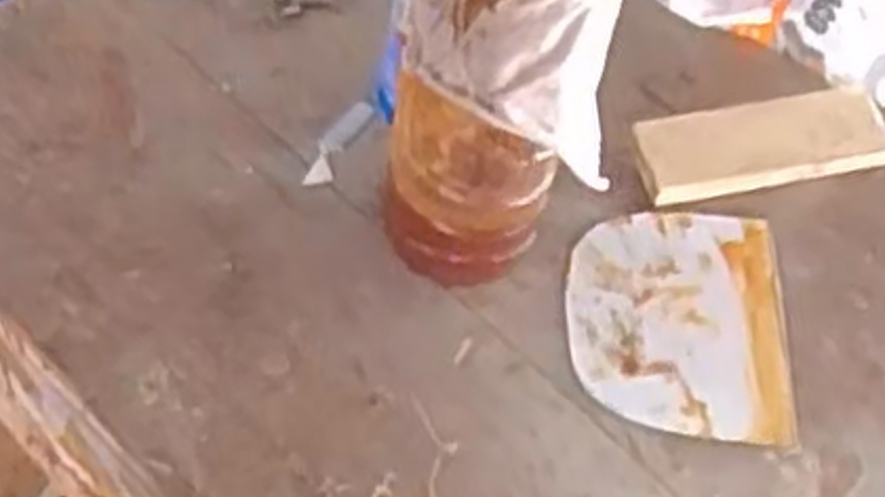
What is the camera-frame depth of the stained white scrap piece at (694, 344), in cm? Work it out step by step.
Edge pixels: (682, 211), (684, 437)
True size parallel to the image plane ≈ 12.5 cm
Size in the image = sqrt((684 - 682)^2 + (437 - 211)^2) = 226 px
Focal length ≈ 1350 px
Depth = focal length * true size / size in the image = 1350 * 12.5 / 226 = 74.7 cm
